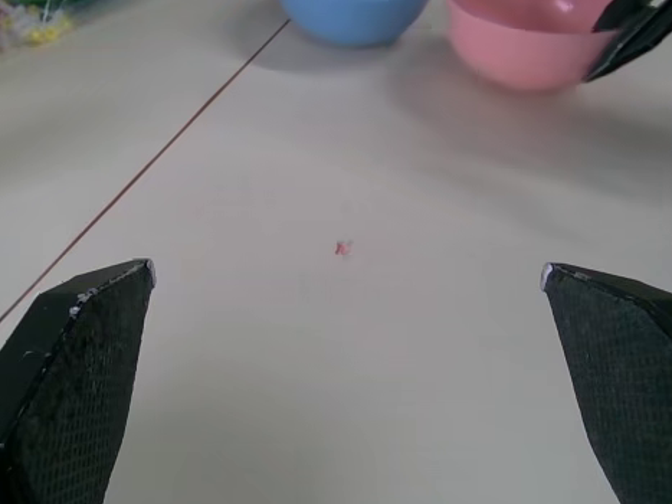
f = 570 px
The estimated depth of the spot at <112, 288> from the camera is 0.081 m.
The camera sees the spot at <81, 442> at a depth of 0.069 m.
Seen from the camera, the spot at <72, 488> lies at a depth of 0.067 m.
